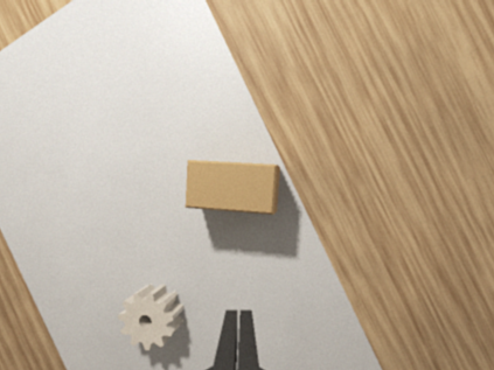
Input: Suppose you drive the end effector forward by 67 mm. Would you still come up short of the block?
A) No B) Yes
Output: B
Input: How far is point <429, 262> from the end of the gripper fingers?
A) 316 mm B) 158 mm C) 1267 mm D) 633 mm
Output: B
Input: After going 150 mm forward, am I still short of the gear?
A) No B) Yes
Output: A
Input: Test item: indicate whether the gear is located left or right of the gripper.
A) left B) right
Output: A
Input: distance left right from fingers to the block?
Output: Left by 6 mm
